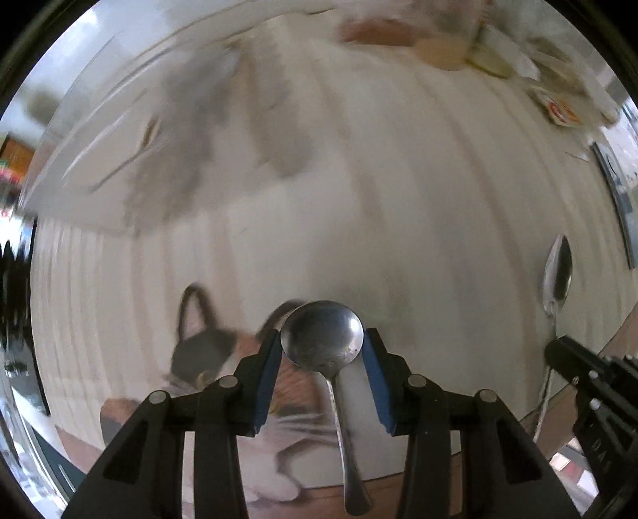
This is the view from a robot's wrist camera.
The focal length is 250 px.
Roughly how much farther back than point <396, 395> is the round spoon at <322, 339> in cm? Leave out the unit.
4.6
Roughly how much farther back than point <446, 231> is point <233, 81> in cm? Leave out the unit.
3.6
Roughly how much farther back than point <312, 320> is point <348, 96> in cm? Leave out the unit.
3.2
How far back from the lens is point <288, 373> in cm? Leave out the unit.
12.8
In three-dimensional space, how far apart are the round spoon at <322, 339> and point <312, 320> in cm? Leave out the unit.
1.1
Guess how far point <436, 243> is from the lens. Answer in cm. Leave out the unit.
12.9
